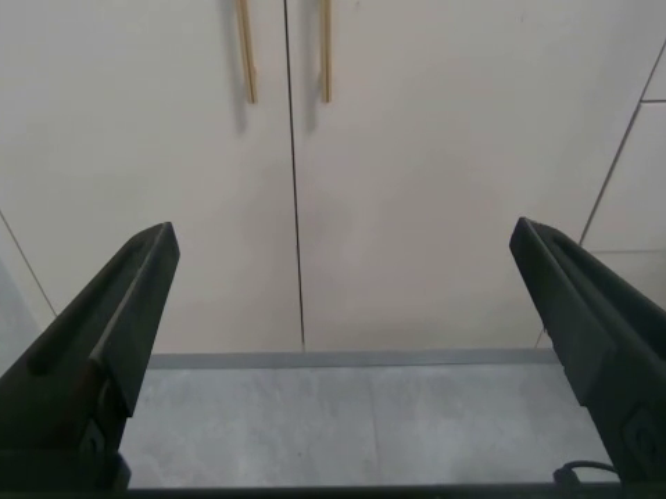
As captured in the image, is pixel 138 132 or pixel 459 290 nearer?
pixel 138 132

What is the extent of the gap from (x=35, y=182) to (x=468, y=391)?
30.91 inches

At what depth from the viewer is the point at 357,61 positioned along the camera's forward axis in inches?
19.35

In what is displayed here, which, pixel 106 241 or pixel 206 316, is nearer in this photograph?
pixel 106 241

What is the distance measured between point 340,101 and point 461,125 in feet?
0.479

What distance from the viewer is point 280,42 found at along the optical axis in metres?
0.476

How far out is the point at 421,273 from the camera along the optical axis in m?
0.684

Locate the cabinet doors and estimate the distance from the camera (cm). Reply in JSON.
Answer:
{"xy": [287, 153], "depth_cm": 55.5}

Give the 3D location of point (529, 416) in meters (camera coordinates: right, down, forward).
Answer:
(0.347, 0.298, 0.815)

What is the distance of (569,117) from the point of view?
1.776 ft

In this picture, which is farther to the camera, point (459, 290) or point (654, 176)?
point (459, 290)

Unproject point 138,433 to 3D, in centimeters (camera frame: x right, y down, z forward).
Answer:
(-34.7, 32.6, 77.7)

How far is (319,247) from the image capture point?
0.647 metres

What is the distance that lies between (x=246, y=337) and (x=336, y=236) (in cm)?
25.7

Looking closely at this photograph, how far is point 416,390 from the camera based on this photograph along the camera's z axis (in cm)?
86.0

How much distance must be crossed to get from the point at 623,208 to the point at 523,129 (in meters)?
0.203

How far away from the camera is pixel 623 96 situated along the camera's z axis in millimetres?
528

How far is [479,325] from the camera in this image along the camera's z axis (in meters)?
0.759
